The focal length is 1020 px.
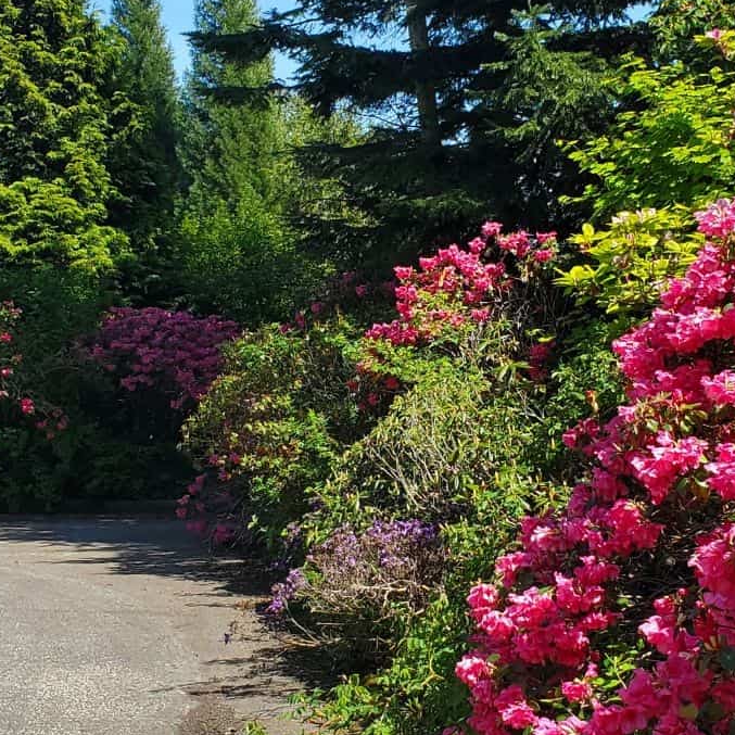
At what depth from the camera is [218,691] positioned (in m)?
6.07

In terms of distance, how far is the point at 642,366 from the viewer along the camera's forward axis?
3.33 m

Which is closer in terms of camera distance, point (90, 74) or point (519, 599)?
point (519, 599)

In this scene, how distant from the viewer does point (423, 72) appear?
487 inches

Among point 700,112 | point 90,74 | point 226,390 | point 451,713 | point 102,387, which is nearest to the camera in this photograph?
point 451,713

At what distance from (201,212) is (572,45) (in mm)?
18617

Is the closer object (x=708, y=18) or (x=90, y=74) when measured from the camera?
(x=708, y=18)

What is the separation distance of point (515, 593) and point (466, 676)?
1.16 feet

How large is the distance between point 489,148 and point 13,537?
25.0ft

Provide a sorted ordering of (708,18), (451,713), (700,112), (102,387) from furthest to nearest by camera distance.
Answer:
(102,387) → (708,18) → (700,112) → (451,713)

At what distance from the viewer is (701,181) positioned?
6.84 meters

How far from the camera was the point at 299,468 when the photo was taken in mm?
7959

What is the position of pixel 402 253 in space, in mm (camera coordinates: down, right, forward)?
(-1285, 393, 11525)

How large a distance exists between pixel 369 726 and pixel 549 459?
149cm

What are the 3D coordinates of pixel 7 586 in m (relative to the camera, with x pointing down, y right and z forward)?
(1.99, -3.26, 9.32)

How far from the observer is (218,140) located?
3285cm

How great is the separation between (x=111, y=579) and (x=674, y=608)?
8.02m

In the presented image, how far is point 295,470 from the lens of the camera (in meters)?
8.00

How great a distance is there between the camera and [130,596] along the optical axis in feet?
29.7

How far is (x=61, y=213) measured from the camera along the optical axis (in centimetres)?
2248

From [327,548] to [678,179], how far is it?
337cm

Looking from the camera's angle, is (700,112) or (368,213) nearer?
(700,112)

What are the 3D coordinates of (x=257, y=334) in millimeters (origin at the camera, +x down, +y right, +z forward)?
(-356, -1197, 11205)
